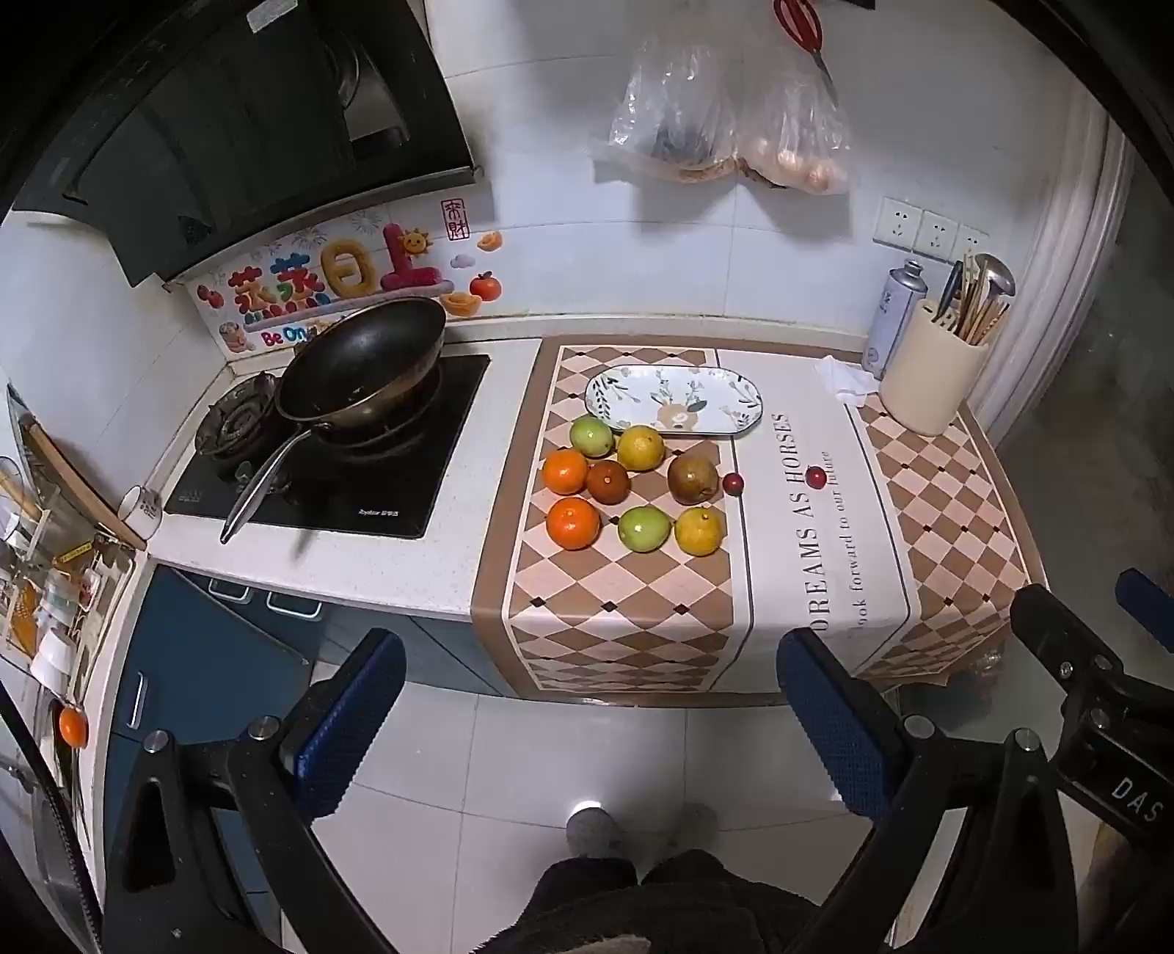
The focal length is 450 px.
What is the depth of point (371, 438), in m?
0.626
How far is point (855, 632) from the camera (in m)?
0.485
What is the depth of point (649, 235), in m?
0.668
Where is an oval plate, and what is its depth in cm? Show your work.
Location: (706, 402)
Endpoints: (584, 396), (761, 402)
Size in the image = sqrt((761 - 584)^2 + (402 - 396)^2) = 177 px
Real size ≈ 28.3 cm
Distance = focal length * real size / size in the image = 450 * 28.3 / 177 = 71.9 cm
